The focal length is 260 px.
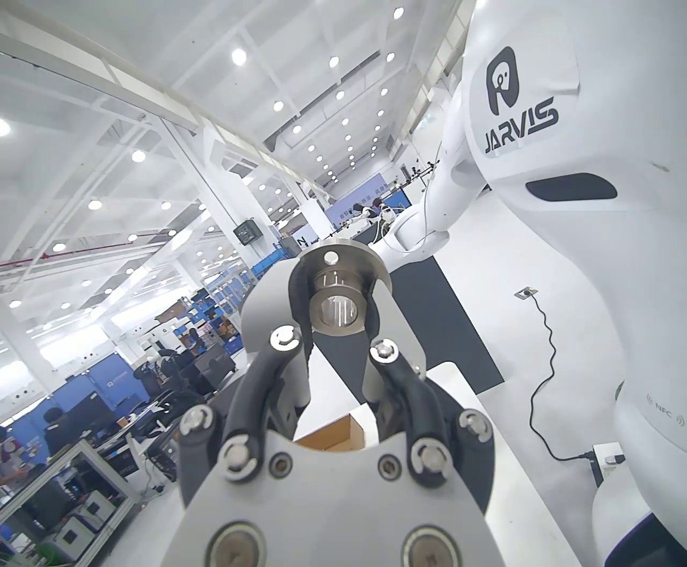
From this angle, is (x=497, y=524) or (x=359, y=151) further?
(x=359, y=151)

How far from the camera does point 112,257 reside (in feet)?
19.322

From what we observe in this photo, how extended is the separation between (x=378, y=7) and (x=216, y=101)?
3311mm

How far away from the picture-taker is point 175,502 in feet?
7.014

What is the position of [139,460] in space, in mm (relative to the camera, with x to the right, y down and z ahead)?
(-1986, 1763, 2449)

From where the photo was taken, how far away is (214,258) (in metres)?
6.915

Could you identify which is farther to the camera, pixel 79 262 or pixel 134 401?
pixel 79 262

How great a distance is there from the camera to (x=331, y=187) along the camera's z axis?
725.7cm

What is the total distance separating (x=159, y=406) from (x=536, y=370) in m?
3.870

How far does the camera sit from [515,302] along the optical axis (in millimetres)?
1863

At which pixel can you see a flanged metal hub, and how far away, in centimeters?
[339,313], 12.6 centimeters

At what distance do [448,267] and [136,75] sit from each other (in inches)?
200.11

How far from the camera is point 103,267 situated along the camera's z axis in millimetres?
5912

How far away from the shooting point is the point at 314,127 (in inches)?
251.49

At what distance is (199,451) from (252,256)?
601.2 cm

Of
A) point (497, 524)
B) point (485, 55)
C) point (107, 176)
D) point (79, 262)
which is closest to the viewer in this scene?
point (485, 55)

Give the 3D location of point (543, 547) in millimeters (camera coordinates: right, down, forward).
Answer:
(264, 331, 283)

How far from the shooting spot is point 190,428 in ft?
0.229
